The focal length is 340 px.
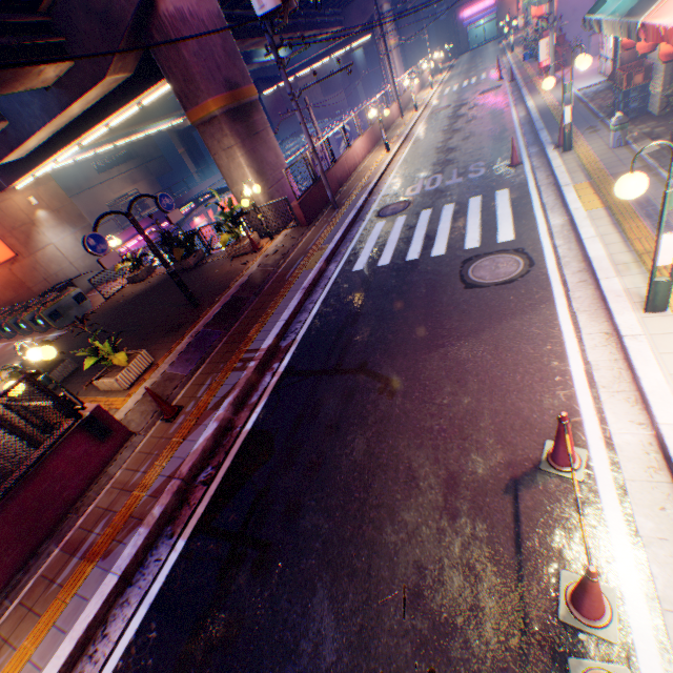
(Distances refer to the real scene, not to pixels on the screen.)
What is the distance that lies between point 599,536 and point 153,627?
5.08 metres

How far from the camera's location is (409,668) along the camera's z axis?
2980 millimetres

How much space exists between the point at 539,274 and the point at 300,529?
5.98m

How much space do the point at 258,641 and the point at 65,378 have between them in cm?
1026

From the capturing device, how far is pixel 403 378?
5656 mm

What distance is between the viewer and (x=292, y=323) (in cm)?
848

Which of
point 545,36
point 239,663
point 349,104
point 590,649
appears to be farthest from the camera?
point 349,104

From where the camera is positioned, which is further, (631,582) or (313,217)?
(313,217)

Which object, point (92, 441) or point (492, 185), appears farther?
point (492, 185)

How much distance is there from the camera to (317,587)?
375cm

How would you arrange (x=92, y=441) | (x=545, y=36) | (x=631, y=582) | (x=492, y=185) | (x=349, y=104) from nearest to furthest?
(x=631, y=582) → (x=92, y=441) → (x=492, y=185) → (x=545, y=36) → (x=349, y=104)

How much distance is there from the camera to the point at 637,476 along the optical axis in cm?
340

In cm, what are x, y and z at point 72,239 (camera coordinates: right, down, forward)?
(-1786, -657, 2272)

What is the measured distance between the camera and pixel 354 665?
3133mm

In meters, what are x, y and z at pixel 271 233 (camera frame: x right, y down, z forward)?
(-2.58, -4.08, 13.40)

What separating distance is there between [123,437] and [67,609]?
2875mm

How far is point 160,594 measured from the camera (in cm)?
437

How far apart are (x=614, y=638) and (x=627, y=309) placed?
3948 mm

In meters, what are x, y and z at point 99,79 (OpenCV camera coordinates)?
(-8.35, -9.05, 11.84)

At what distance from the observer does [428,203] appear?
11.2 m

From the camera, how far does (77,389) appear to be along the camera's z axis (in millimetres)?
9492

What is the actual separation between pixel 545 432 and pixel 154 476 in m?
6.07

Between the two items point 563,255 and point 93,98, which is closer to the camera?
point 563,255
